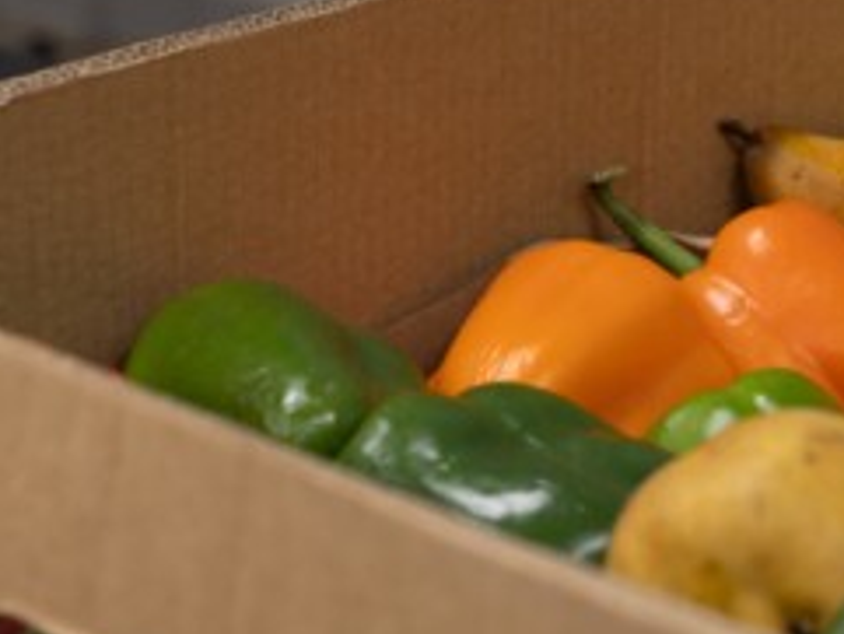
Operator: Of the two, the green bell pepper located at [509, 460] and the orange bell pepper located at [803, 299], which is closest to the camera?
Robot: The green bell pepper is the nearer one.
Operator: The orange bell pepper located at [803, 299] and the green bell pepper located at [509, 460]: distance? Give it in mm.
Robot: Roughly 211 mm in a straight line.
